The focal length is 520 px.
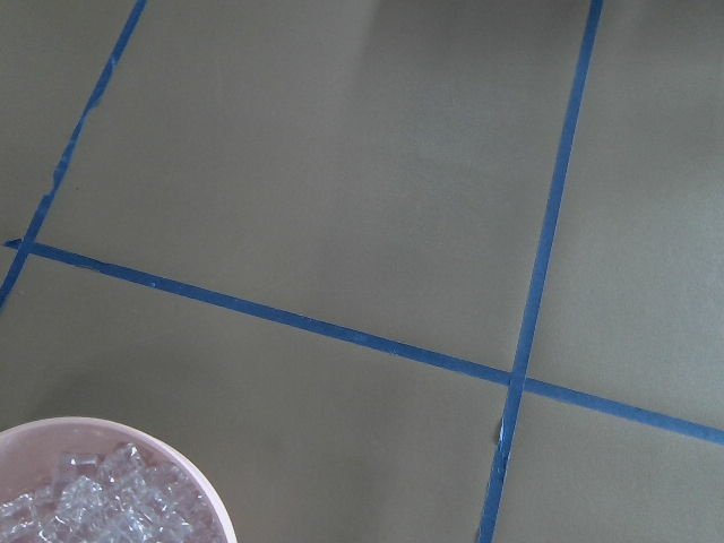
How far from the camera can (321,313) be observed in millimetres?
402

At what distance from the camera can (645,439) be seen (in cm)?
37.3

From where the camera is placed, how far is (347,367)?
0.391 meters

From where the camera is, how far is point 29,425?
0.295 metres

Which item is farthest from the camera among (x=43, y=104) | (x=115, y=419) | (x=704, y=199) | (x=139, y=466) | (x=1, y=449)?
(x=43, y=104)

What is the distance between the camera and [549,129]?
17.17 inches

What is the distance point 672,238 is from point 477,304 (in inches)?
6.44

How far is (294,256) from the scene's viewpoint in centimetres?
41.4

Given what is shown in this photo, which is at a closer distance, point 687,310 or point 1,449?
point 1,449

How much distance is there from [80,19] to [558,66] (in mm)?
431

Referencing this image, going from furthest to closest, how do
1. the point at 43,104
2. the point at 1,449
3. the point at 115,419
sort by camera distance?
the point at 43,104 → the point at 115,419 → the point at 1,449

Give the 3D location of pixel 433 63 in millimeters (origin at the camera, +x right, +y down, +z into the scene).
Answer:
(61, -179, 455)

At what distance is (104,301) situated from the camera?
1.341 feet

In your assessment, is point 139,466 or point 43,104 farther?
point 43,104

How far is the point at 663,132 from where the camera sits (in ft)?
1.420

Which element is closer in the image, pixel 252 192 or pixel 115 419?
pixel 115 419

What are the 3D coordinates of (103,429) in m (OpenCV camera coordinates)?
(-0.150, 0.092, 0.302)

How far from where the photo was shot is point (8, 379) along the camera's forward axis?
0.395m

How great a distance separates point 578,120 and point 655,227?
10.8cm

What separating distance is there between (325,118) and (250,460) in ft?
0.916

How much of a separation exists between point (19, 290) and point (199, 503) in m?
0.230

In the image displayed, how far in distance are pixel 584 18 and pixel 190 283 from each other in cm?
40.9

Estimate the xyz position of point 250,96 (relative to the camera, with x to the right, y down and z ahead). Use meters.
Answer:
(-0.097, -0.149, 0.452)
